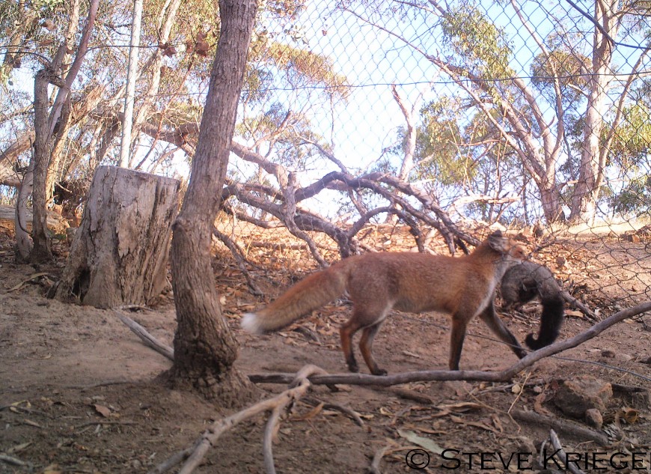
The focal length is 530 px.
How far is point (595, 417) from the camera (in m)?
2.994
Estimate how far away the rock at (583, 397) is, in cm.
318.4
